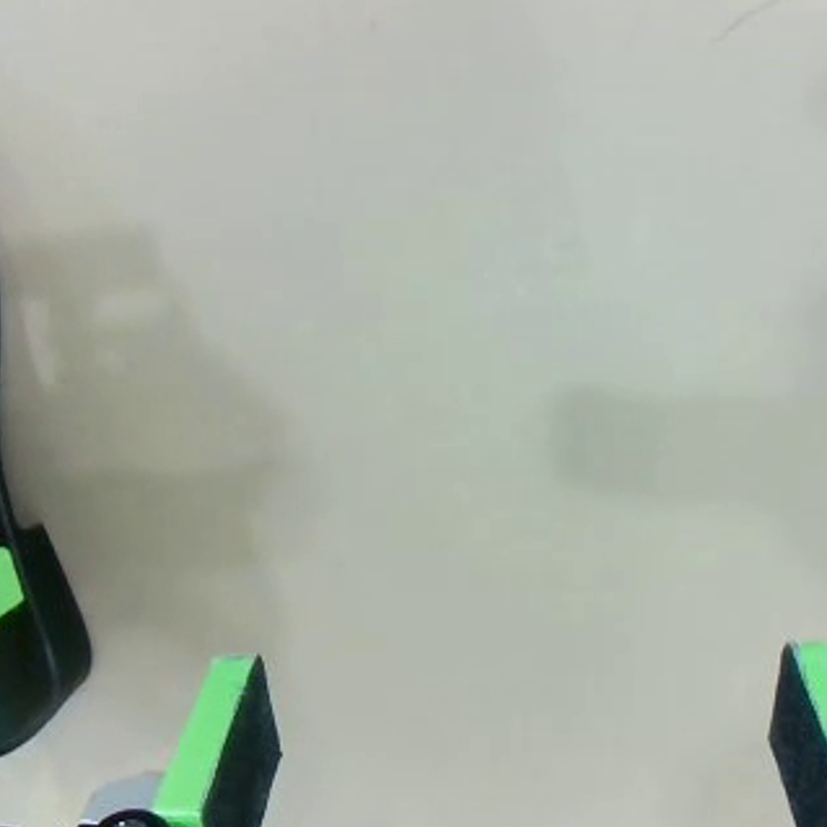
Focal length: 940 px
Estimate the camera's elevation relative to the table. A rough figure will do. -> 29 centimeters
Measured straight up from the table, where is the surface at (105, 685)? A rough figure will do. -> 0 centimeters
